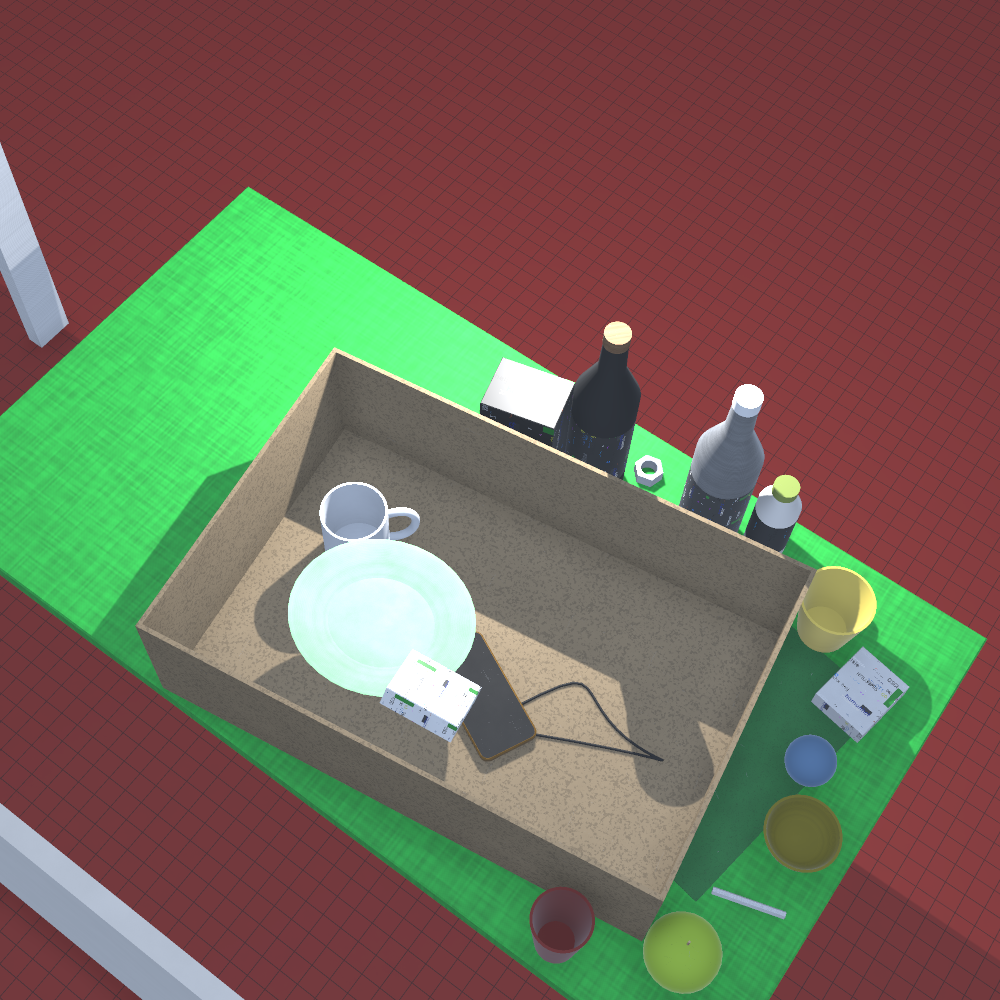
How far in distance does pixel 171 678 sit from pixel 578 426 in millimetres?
534

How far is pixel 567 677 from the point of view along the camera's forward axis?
166.2cm

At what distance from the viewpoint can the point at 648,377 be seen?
107.96 inches

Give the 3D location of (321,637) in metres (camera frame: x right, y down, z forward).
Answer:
(-0.191, 0.147, 1.550)

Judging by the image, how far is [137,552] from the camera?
1.726m

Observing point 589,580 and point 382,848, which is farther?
point 589,580

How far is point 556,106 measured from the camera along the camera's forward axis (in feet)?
10.082

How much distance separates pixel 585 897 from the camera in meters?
1.449

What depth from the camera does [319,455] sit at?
1.772m

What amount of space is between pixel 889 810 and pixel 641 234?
4.037 feet

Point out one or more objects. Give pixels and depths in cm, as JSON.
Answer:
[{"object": "box", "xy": [860, 694], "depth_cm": 163.8}, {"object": "cup", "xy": [835, 609], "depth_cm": 171.2}]

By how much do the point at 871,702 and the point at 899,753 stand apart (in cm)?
6.6

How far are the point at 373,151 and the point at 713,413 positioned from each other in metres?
0.911

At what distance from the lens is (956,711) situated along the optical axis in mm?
2433

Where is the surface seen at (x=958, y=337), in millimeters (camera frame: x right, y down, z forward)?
(890, -316, 2813)

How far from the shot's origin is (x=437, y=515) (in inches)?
69.26

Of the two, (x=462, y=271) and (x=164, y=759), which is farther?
(x=462, y=271)

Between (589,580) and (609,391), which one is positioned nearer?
(609,391)
